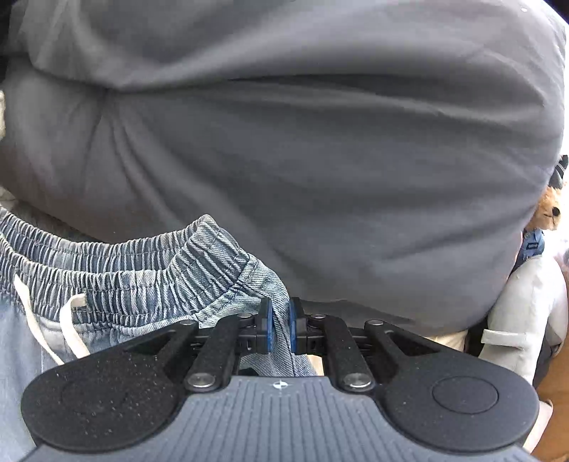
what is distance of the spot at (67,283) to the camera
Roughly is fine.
132 millimeters.
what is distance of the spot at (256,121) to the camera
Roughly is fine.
167 millimeters.
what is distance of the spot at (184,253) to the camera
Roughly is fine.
139 millimeters.
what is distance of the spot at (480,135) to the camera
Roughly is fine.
136 millimeters.
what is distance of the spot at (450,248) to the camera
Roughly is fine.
184 millimeters.
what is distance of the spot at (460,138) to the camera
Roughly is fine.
141 millimeters.
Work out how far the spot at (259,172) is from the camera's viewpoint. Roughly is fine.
189 millimeters.
